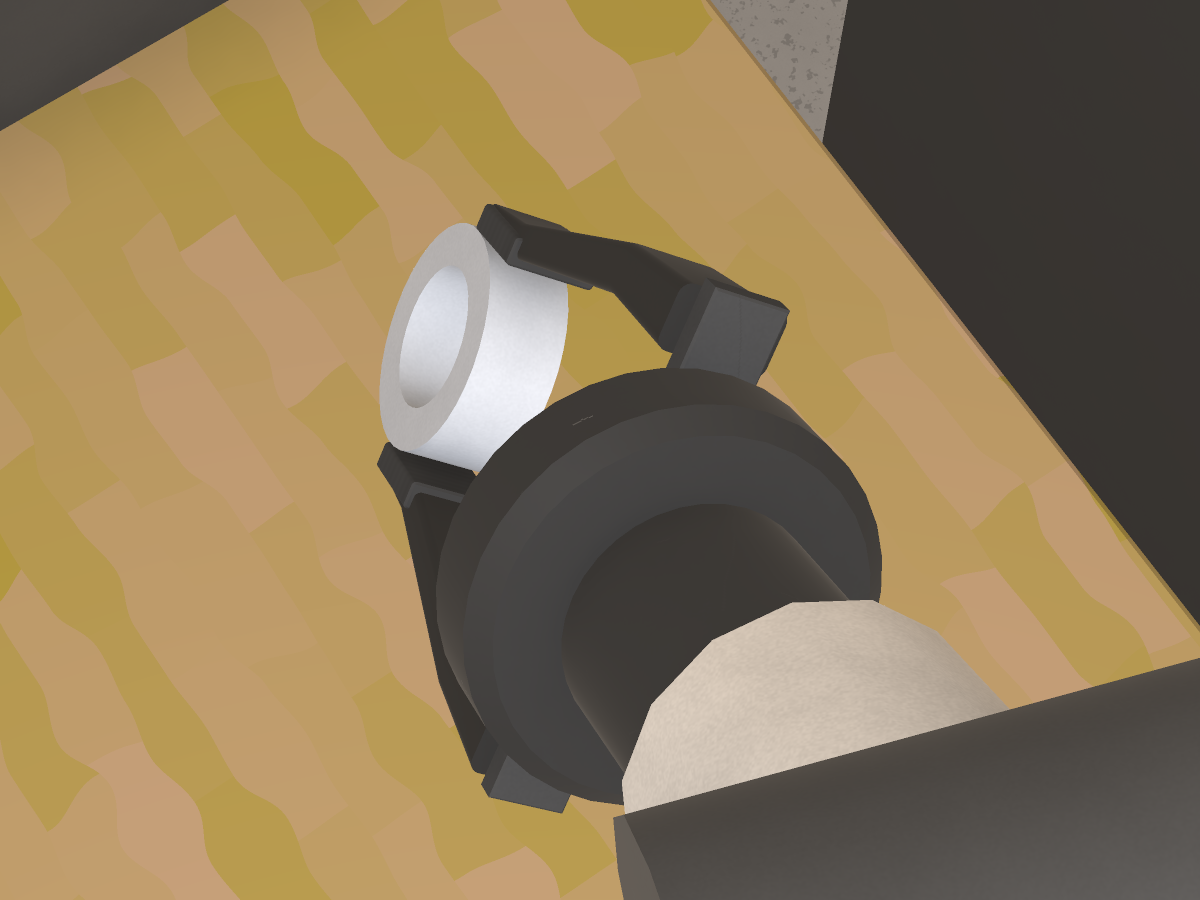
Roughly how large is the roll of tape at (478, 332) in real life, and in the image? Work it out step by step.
Real span: about 4.6 cm
Edge pixels: (437, 460), (503, 260)
Apparent span = sqrt((503 - 437)^2 + (460 - 260)^2) = 211 px
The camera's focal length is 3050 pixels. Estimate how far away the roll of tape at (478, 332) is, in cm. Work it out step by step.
Depth = focal length * real span / apparent span = 3050 * 4.6 / 211 = 66.5 cm
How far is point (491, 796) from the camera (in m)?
0.58
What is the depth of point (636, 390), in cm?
54.5
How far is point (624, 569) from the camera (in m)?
0.53
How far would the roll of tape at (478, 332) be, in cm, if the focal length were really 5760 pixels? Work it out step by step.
Depth = focal length * real span / apparent span = 5760 * 4.6 / 211 = 125.6 cm
